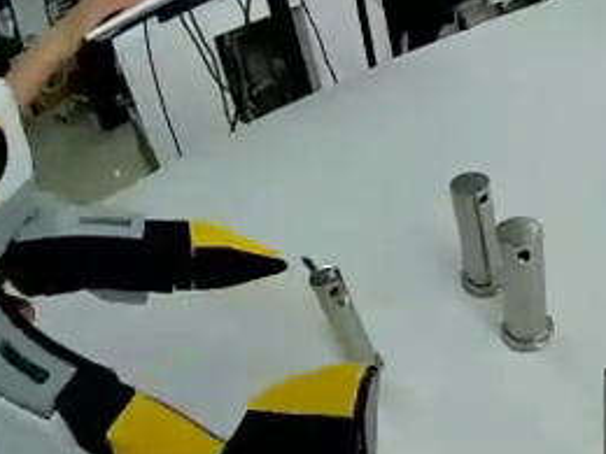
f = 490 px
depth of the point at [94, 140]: 325.6 cm
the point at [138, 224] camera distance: 22.7 cm
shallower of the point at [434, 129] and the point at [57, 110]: the point at [434, 129]
